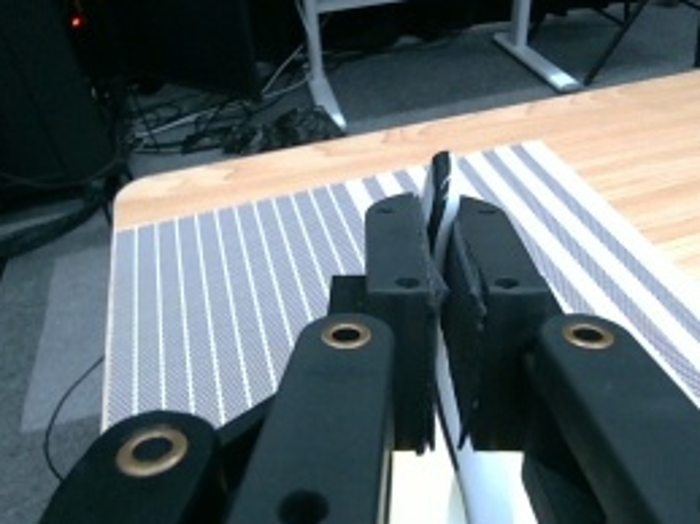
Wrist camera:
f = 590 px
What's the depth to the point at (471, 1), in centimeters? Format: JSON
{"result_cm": 223.0}
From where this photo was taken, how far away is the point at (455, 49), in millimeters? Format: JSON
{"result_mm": 2145}
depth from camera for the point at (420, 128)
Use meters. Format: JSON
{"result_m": 0.457}
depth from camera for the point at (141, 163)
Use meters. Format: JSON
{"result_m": 1.743}
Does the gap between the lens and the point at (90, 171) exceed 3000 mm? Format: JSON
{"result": false}
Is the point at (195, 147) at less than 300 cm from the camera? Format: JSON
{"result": true}
